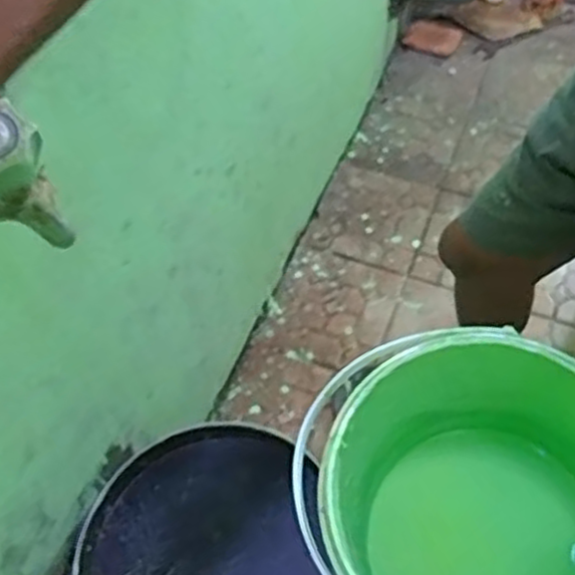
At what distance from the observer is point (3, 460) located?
67.0cm

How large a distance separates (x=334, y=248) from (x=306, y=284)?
8.6 cm

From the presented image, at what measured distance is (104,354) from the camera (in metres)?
0.77

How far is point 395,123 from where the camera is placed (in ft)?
4.66

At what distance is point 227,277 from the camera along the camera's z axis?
101.7 centimetres

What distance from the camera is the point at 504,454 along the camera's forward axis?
579mm

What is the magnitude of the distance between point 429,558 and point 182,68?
0.52m

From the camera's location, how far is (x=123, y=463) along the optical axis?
0.89 metres

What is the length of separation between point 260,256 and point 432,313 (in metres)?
0.30

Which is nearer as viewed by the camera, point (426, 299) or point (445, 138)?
point (426, 299)

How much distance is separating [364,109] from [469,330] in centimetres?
104.3

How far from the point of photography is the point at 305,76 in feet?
3.60

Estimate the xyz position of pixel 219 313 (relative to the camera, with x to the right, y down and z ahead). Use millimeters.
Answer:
(-93, 35, 1043)

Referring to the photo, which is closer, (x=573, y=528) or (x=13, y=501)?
(x=573, y=528)

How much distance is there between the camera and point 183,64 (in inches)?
29.51

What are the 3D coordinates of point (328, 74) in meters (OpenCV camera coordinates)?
(0.069, -0.354, 1.209)

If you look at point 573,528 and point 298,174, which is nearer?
point 573,528

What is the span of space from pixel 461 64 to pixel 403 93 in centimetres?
15.0

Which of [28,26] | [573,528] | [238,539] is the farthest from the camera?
[238,539]

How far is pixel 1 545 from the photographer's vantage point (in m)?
0.71

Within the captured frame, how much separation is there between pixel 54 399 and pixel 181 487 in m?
0.24

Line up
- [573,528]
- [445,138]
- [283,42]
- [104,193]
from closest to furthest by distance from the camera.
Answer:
[573,528], [104,193], [283,42], [445,138]

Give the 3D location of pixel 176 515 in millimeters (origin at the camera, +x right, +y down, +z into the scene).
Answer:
(-127, 265, 888)
